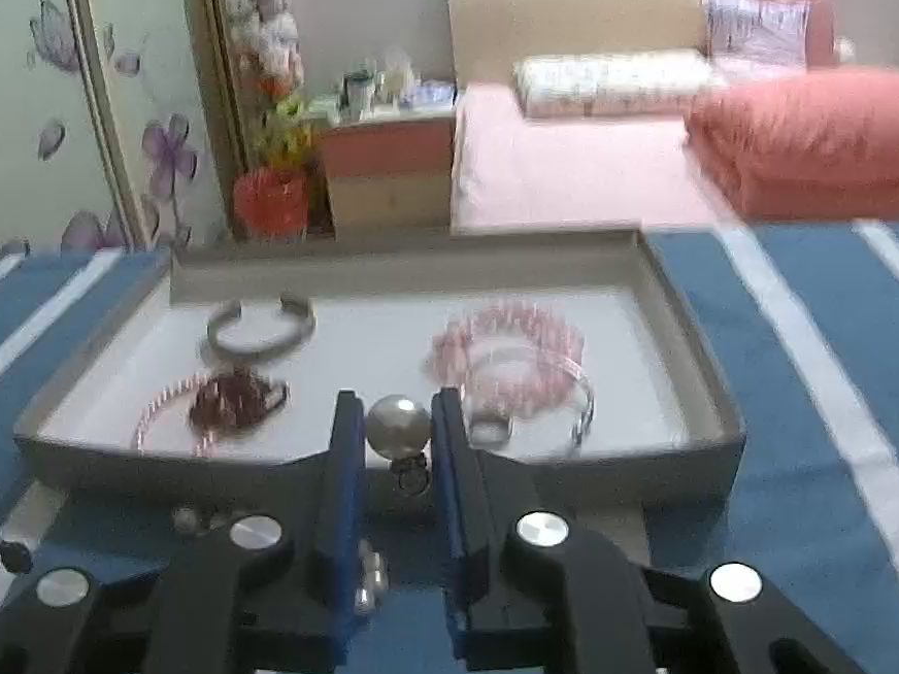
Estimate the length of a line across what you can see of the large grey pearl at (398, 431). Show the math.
Physical span: about 1.3 cm
Edge pixels: (398, 395), (398, 460)
Span in pixels = 460 - 395 = 65 px
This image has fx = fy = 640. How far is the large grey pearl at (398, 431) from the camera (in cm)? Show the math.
Depth = focal length * physical span / span in pixels = 640 * 1.3 / 65 = 12.8 cm
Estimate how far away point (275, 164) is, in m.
2.239
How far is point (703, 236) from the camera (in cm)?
43.1
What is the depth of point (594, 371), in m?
0.312
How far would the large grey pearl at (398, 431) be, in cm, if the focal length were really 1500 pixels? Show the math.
Depth = focal length * physical span / span in pixels = 1500 * 1.3 / 65 = 30.0 cm
